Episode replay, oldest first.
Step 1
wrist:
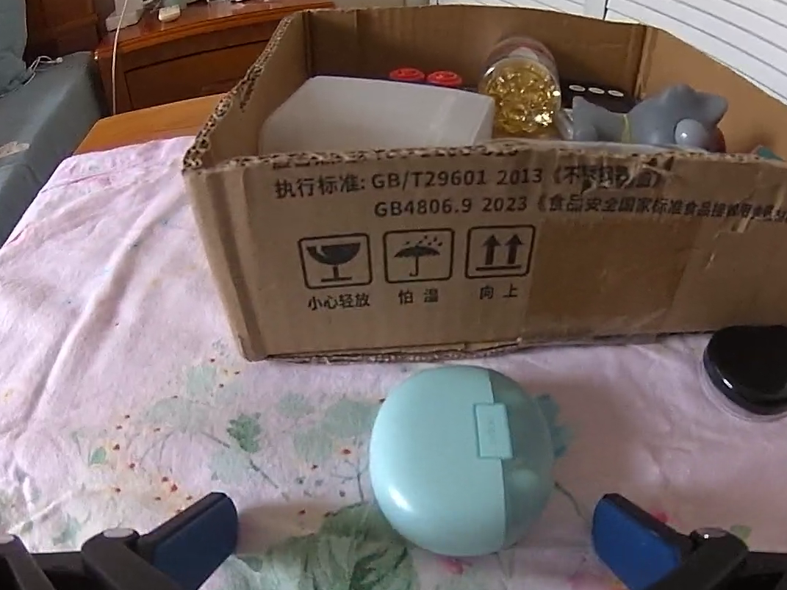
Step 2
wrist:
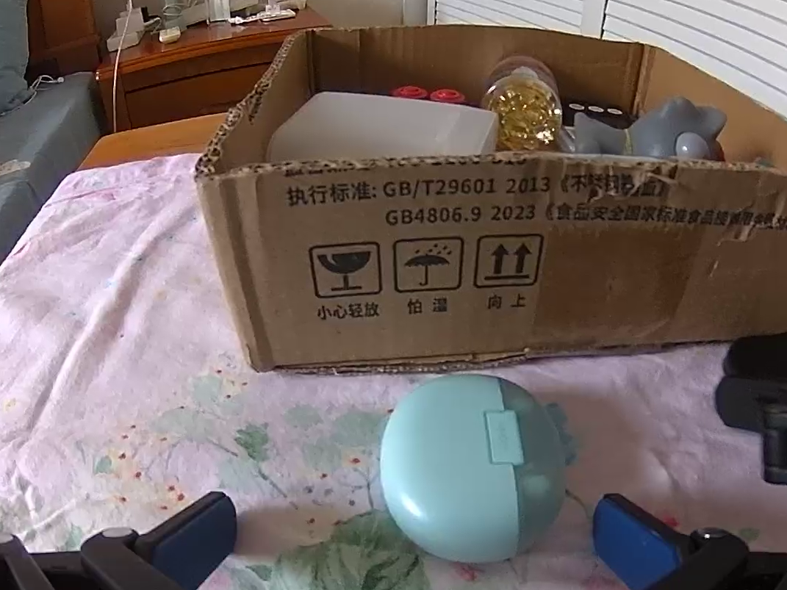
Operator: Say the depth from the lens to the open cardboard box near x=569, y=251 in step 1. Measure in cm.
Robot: 15.8 cm
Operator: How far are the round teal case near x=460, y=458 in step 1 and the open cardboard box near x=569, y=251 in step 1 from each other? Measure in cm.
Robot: 7.1 cm
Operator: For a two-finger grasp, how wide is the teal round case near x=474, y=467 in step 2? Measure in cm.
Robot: 4.9 cm
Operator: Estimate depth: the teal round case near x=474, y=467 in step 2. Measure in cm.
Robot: 13.7 cm
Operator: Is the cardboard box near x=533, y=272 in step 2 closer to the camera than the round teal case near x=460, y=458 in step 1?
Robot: nope
